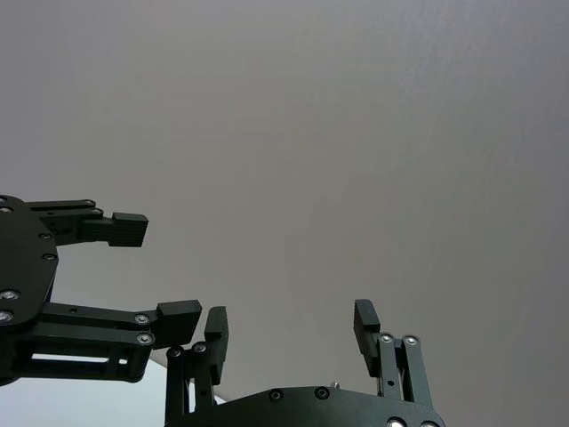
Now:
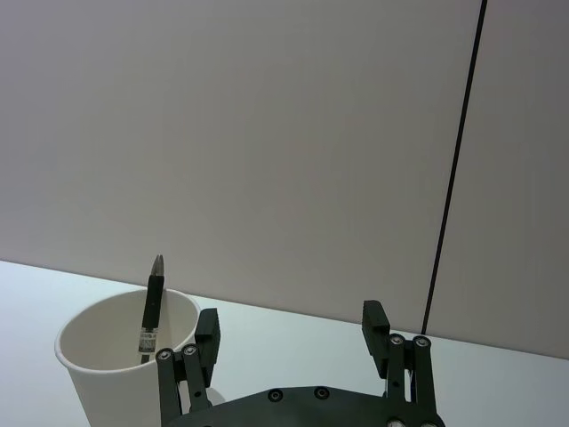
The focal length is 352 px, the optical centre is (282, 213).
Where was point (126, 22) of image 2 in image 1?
[316, 90]
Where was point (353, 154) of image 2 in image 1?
[560, 316]
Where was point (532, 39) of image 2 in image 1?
out of view
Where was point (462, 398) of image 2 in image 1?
out of view
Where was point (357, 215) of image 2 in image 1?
[543, 398]
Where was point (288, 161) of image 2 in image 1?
[462, 296]
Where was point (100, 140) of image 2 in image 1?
[224, 197]
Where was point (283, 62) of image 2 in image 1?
[497, 183]
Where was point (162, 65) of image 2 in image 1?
[339, 142]
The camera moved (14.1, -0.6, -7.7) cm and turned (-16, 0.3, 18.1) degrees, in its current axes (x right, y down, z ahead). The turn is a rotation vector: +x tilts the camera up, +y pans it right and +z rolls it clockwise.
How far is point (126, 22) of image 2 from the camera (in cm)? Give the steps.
Same point in image 1: (316, 90)
Lens distortion: small
Corrected for the turn = (316, 90) rotated by (16, -0.3, -18.1) degrees = (256, -39)
Disparity in x = 256 - 126 = 130 px
Pixels from centre = 256 - 282 = -26 px
Depth = (focal length * move right - pixels from centre * move ahead) / disparity = (352 * 14.1 - (-26) * (-7.7)) / 130 = (4963.2 - 200.2) / 130 = 4763 / 130 = 36.6 cm
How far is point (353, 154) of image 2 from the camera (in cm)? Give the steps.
Same point in image 1: (560, 316)
Lens distortion: small
Corrected for the turn = (560, 316) rotated by (16, -0.3, -18.1) degrees = (558, 127)
Disparity in x = 558 - 353 = 205 px
Pixels from centre = 558 - 282 = 276 px
Depth = (focal length * move right - pixels from centre * move ahead) / disparity = (352 * 14.1 - 276 * (-7.7)) / 205 = (4963.2 - (-2125.2)) / 205 = 7088.4 / 205 = 34.6 cm
